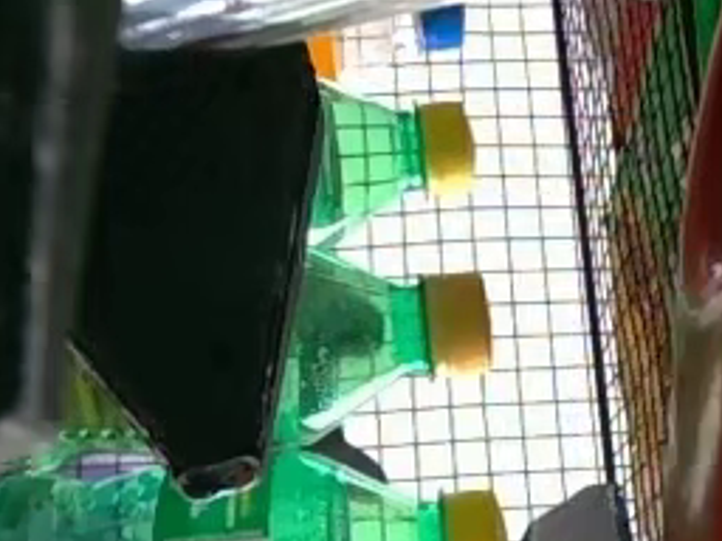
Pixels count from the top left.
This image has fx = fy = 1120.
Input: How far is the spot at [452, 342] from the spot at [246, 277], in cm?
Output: 19.8
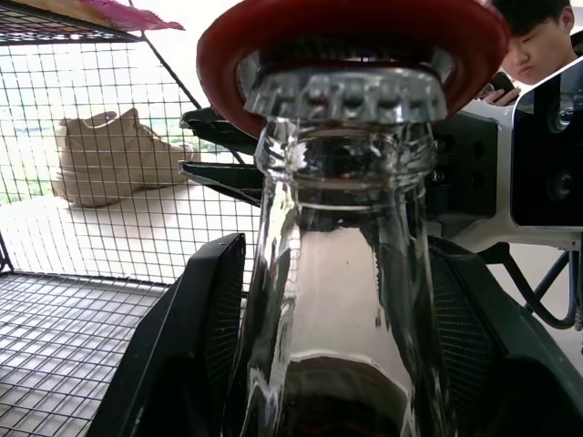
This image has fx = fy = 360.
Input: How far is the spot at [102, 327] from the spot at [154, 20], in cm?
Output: 21.9
